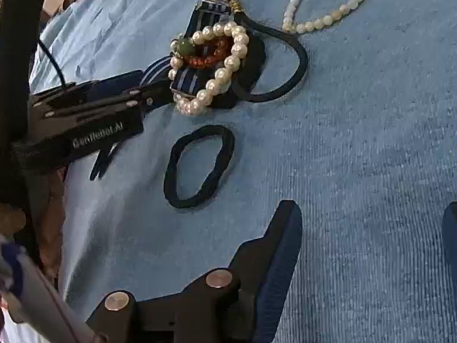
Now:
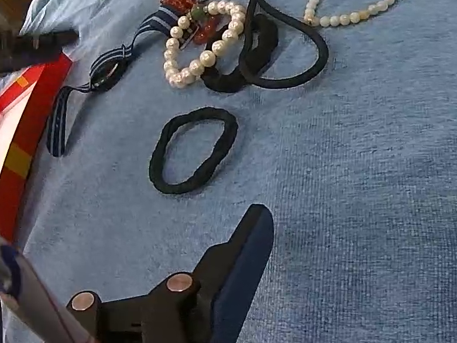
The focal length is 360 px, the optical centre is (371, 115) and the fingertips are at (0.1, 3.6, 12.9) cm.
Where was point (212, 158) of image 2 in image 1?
[215, 170]
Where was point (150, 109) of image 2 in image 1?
[158, 131]
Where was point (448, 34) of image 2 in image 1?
[415, 22]
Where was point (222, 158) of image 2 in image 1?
[224, 170]
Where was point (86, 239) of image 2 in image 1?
[117, 259]
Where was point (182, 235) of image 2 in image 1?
[198, 242]
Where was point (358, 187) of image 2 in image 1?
[339, 181]
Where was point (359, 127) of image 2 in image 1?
[337, 125]
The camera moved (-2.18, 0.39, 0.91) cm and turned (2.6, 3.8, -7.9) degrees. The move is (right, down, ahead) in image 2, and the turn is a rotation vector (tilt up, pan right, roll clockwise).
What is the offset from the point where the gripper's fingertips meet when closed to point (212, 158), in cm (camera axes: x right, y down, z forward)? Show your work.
In image 1: (215, 170)
Lens distortion: too large to triangulate
Estimated depth ≈ 16.0 cm
Right of the camera ≈ -7.6 cm
Down from the camera ≈ 2.1 cm
From the fingertips = (right, down, depth) - fingertips = (-7.6, 2.1, 16.0) - (0.1, 3.6, 12.9) = (-7.7, -1.5, 3.1) cm
If I closed now, would that point be between the fingertips? no
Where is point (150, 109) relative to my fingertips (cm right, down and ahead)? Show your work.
In image 1: (158, 131)
Lens distortion: noticeable, but triangulation still works here
With the camera's turn undone = (158, 131) rotated by (-2.6, -3.8, 7.9) degrees = (123, 116)
Parallax in x = 123 - 150 = -27 px
Pixels from centre = 123 - 371 = -248 px
Depth = (focal length × move right - pixels from centre × move ahead) / parallax = (360 × (-2.18) - (-248) × 0.91) / (-27) = (-784.8 - (-225.68)) / (-27) = -559.12 / (-27) = 20.7 cm
Right of the camera ≈ -14.8 cm
Down from the camera ≈ -0.4 cm
From the fingertips = (right, down, depth) - fingertips = (-14.8, -0.4, 20.7) - (0.1, 3.6, 12.9) = (-14.9, -4.0, 7.8) cm
If I closed now, would that point be between the fingertips? no
